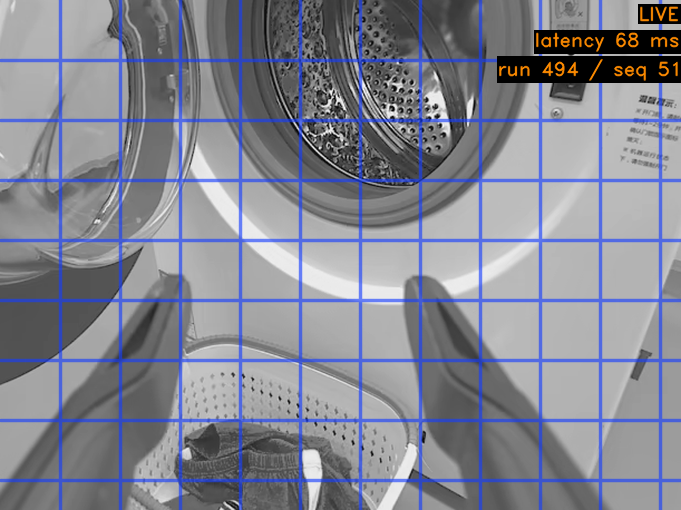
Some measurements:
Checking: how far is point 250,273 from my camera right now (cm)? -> The camera is 60.7 centimeters from point 250,273.
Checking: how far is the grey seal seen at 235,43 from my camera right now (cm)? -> 54.5 centimeters, roughly.
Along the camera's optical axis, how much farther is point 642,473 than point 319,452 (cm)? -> Roughly 14.5 centimeters.
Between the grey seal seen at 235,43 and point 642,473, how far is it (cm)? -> 65.3 centimeters
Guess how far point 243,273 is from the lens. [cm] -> Around 61.4 centimeters.
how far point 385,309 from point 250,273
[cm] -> My estimate is 17.1 centimeters.
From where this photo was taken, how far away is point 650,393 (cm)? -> Point 650,393 sits about 76.6 centimeters away.
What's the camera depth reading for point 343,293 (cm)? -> Its depth is about 53.9 centimeters.
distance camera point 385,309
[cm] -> That's 51.9 centimeters.
